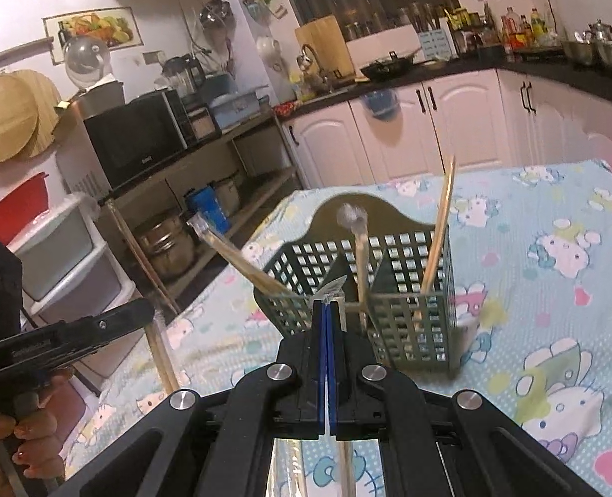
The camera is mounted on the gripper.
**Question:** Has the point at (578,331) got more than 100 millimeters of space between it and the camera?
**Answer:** Yes.

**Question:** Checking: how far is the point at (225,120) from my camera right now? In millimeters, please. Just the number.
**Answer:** 1369

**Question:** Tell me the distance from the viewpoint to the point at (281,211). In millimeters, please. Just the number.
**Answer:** 726

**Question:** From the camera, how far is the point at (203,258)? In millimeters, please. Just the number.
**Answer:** 1111

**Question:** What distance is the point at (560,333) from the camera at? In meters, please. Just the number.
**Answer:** 0.21

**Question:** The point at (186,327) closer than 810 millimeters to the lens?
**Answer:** Yes.

